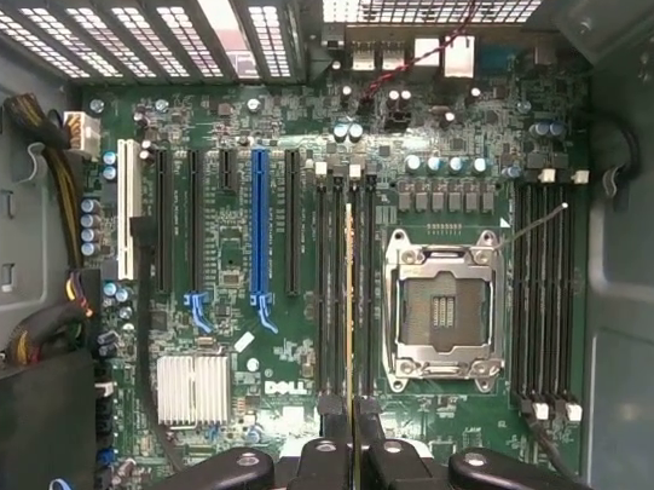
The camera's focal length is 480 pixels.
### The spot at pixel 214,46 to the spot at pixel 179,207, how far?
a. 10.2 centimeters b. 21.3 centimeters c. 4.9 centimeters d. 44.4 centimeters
a

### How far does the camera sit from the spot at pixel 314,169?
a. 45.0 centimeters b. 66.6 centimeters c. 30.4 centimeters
c

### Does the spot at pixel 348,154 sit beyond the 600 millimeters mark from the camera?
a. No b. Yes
a

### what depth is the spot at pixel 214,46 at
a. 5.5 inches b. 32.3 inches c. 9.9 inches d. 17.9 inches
c

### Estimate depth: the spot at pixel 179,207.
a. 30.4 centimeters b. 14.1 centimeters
a

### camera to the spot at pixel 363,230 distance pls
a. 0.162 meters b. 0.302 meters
b

